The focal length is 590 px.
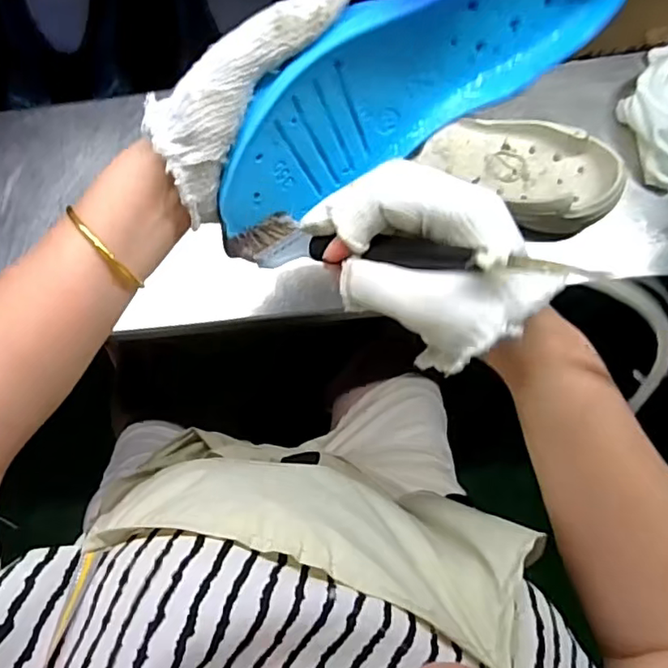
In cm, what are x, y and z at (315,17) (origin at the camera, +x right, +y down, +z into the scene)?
(-1.3, -14.7, 30.3)

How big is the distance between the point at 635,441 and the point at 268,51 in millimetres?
266

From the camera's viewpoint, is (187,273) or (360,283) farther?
(187,273)

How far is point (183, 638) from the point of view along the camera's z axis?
0.18 m

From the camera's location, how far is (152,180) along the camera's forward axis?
31.8cm

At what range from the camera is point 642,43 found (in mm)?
638

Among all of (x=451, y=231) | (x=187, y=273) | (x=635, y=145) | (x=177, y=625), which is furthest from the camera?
(x=187, y=273)

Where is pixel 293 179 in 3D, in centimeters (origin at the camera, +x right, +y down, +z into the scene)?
(-2.8, -8.7, 35.9)

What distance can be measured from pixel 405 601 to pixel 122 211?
238mm

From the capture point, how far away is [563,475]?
1.089 ft

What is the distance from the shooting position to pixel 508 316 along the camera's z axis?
287 mm

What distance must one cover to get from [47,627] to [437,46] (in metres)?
0.34

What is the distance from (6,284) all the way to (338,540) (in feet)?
0.71

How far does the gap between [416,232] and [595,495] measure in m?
0.17

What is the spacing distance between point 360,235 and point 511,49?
134mm

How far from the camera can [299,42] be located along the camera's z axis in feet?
1.00

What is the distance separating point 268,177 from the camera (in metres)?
0.35

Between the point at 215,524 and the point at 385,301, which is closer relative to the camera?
the point at 215,524

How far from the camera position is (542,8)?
1.130 ft

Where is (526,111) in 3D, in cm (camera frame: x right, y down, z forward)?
(17.6, -20.7, 63.8)

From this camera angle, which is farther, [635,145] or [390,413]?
[390,413]

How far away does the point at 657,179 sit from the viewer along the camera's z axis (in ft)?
2.00

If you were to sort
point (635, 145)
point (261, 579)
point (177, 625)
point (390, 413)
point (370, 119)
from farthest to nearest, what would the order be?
point (390, 413), point (635, 145), point (370, 119), point (261, 579), point (177, 625)
